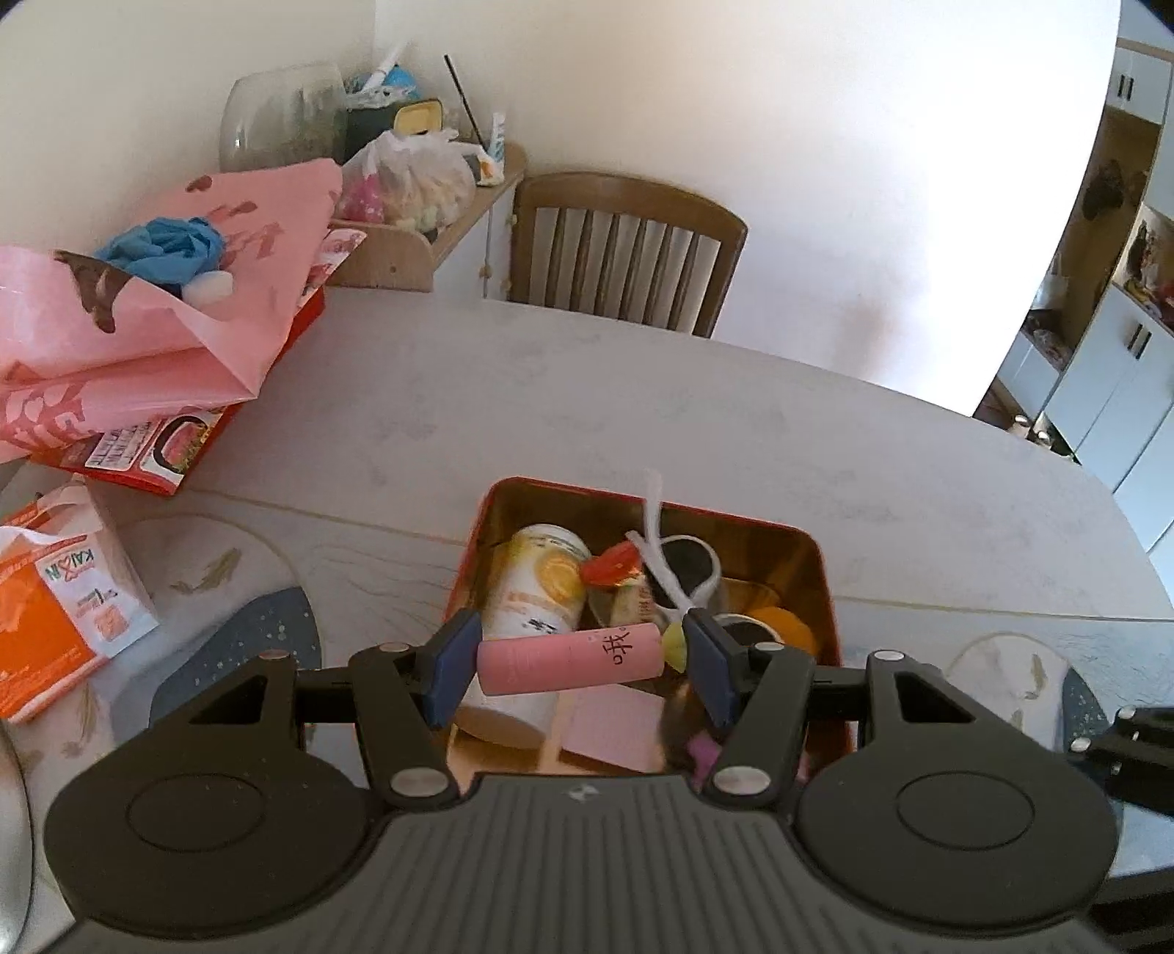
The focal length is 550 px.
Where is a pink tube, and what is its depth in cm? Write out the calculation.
Location: (621, 654)
Edges: (567, 633), (572, 688)
Span in the image = sqrt((572 - 567)^2 + (688 - 633)^2) = 55 px
True span: about 1.5 cm
Depth = focal length * true span / span in the image = 550 * 1.5 / 55 = 15.0 cm
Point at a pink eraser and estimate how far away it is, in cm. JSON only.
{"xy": [617, 720], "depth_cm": 24.2}
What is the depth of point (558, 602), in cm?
24.9
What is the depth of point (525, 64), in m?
0.819
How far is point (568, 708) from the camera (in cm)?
24.2
